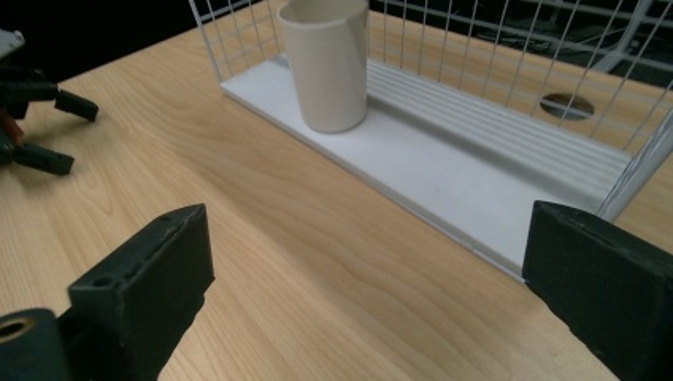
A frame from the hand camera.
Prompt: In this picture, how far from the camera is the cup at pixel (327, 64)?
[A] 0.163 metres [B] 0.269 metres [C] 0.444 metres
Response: B

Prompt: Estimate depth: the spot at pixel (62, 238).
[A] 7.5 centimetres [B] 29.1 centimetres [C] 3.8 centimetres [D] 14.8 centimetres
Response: B

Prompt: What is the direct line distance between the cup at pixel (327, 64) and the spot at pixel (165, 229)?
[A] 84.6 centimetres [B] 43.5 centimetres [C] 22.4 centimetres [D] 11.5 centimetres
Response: C

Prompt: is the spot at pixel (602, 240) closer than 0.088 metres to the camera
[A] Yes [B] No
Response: A

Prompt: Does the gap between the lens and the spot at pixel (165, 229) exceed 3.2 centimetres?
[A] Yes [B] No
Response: A

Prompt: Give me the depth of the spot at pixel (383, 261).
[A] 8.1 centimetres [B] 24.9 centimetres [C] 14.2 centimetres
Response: B

